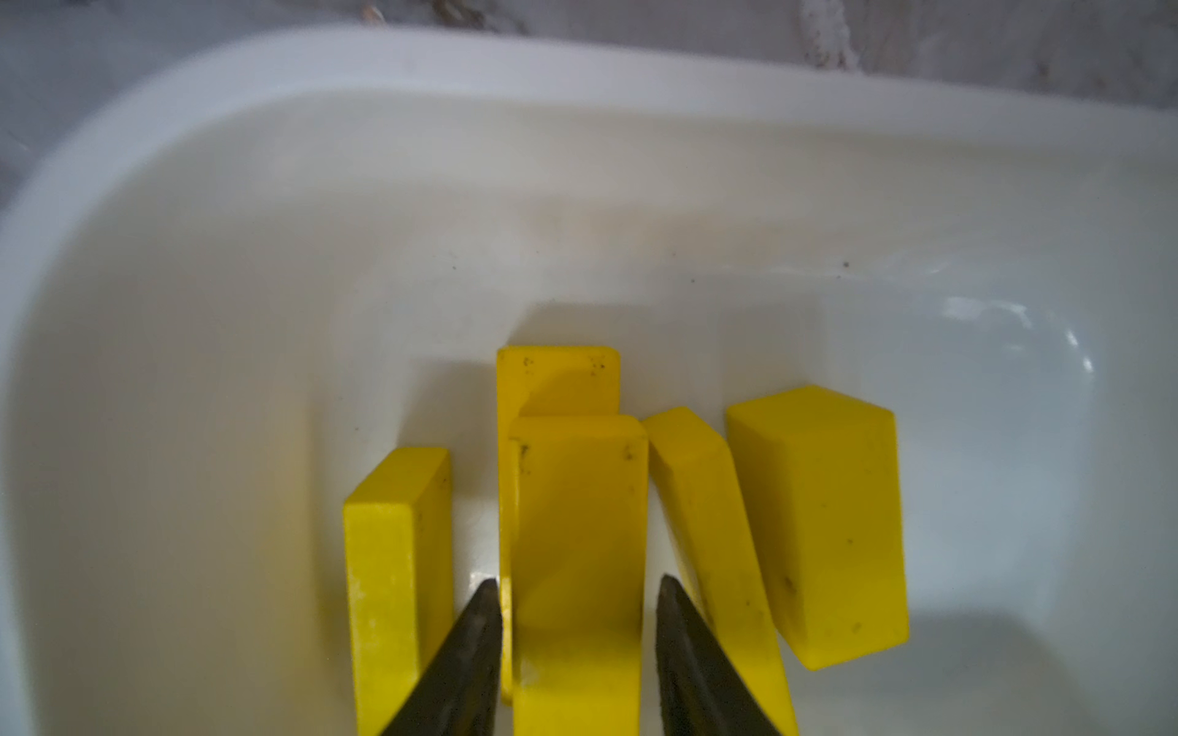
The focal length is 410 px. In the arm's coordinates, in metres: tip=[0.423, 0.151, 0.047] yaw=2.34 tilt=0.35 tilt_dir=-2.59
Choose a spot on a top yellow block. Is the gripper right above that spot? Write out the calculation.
Top yellow block: at (577, 509)
Going straight down, the gripper lands at: (582, 601)
Error right in the image ~ -0.002 m
Error up in the image ~ 0.024 m
Image right, in the arm's axes = (cos(yaw), sin(yaw)) = (cos(2.34), sin(2.34)) = (-0.696, 0.718)
Image up, in the arm's axes = (-sin(yaw), cos(yaw)) = (-0.718, -0.696)
Move = error right * image right + error up * image up = -0.002 * (-0.696, 0.718) + 0.024 * (-0.718, -0.696) = (-0.016, -0.018) m
Goal = tip + move = (0.423, 0.151) + (-0.016, -0.018) = (0.407, 0.133) m
Length of the move = sqrt((-0.016)**2 + (-0.018)**2) = 0.024 m
Lined up (within 0.02 m)? 0.024 >= 0.02, so no
